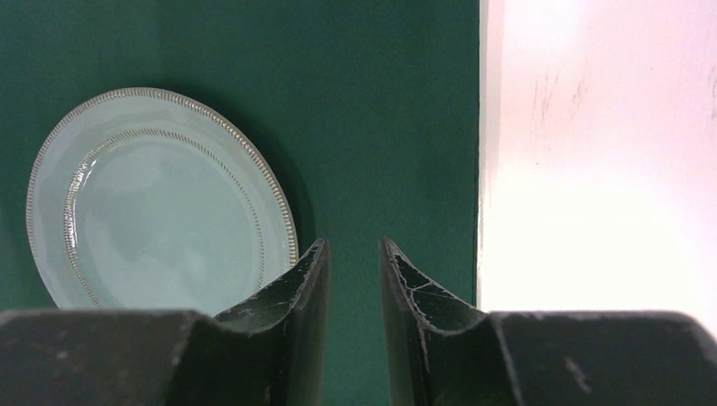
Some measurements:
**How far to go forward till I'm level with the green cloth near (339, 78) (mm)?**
129

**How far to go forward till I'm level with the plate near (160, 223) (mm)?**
81

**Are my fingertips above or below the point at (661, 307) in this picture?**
above

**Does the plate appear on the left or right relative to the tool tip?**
left

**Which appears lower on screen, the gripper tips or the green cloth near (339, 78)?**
the gripper tips

